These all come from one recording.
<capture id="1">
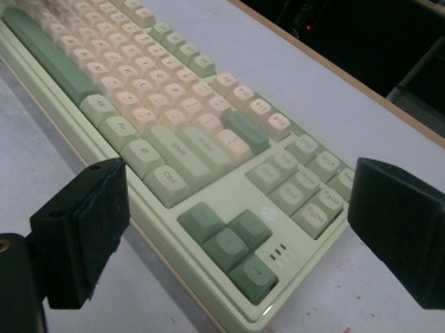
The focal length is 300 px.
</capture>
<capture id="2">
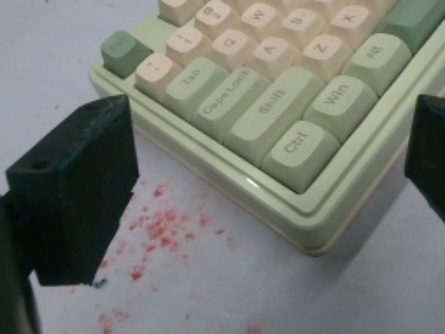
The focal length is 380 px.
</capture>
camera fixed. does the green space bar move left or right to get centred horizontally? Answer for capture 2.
left
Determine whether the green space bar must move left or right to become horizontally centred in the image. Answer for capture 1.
right
